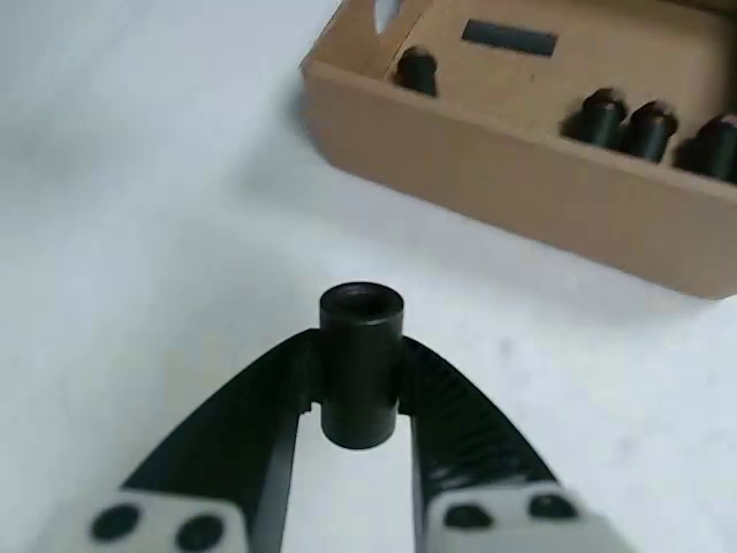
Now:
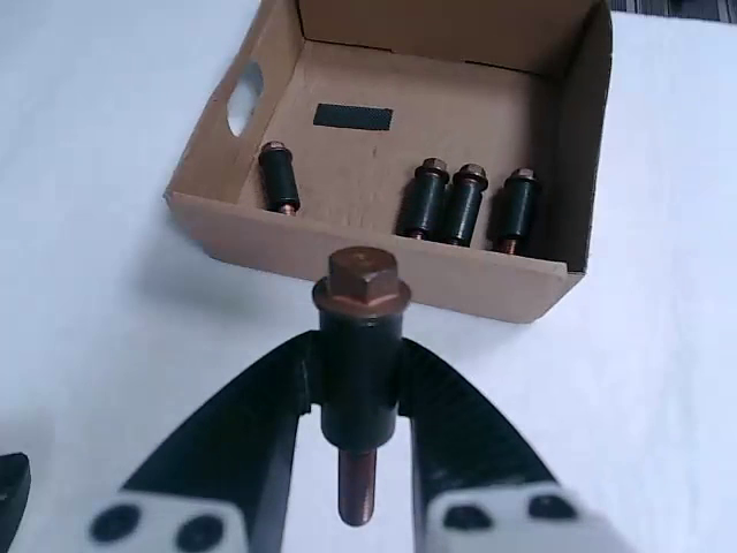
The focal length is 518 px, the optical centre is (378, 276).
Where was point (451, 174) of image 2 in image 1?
[631, 111]
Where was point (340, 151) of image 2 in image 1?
[490, 72]
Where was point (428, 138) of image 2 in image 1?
[600, 71]
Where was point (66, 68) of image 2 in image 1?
out of view
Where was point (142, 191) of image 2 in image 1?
[259, 86]
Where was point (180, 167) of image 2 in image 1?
[324, 35]
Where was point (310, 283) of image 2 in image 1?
[442, 212]
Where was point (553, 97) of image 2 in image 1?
out of view
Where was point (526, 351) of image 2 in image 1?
[708, 335]
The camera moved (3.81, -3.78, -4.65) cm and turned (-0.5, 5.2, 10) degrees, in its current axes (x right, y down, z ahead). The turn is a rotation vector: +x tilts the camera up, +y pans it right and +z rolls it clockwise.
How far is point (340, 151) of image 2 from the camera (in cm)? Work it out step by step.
Same point in image 1: (490, 72)
Lens distortion: small
Without the rotation = (490, 72) rotated by (0.5, -5.2, -10) degrees = (405, 57)
Parallax in y = 57 − 151 = -94 px
Pixels from centre = 57 − 276 = -219 px
Depth = (focal length × move down − pixels from centre × move ahead) ÷ parallax = (518 × (-3.78) − (-219) × (-4.65)) ÷ (-94) = (-1958.04 − 1018.35) ÷ (-94) = -2976.39 ÷ (-94) = 31.7 cm
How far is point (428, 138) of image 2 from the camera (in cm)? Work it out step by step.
Same point in image 1: (600, 71)
Lens distortion: small
Without the rotation = (600, 71) rotated by (0.5, -5.2, -10) degrees = (510, 42)
Parallax in y = 42 − 138 = -96 px
Pixels from centre = 42 − 276 = -234 px
Depth = (focal length × move down − pixels from centre × move ahead) ÷ parallax = (518 × (-3.78) − (-234) × (-4.65)) ÷ (-96) = (-1958.04 − 1088.1) ÷ (-96) = -3046.14 ÷ (-96) = 31.7 cm
